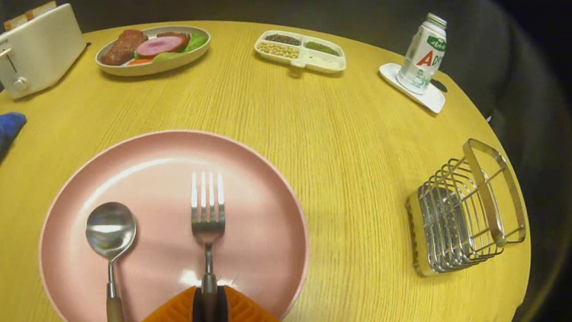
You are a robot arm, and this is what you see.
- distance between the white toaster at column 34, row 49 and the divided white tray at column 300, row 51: 16.8 in.
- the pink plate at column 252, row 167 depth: 7.9 in.
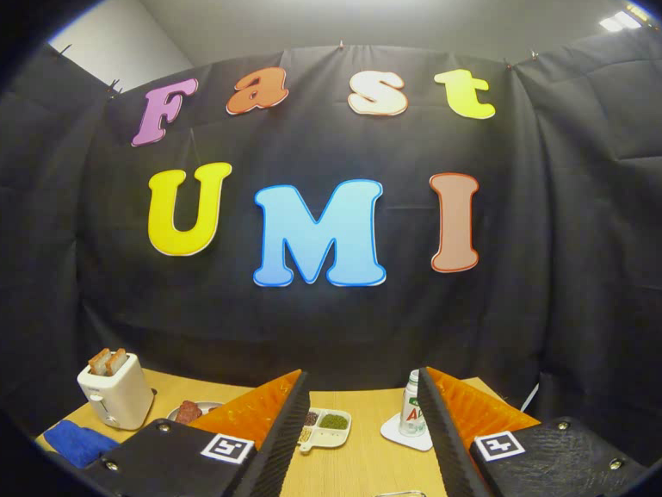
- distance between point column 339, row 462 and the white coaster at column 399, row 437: 5.6 in.
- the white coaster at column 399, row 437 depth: 16.8 in.
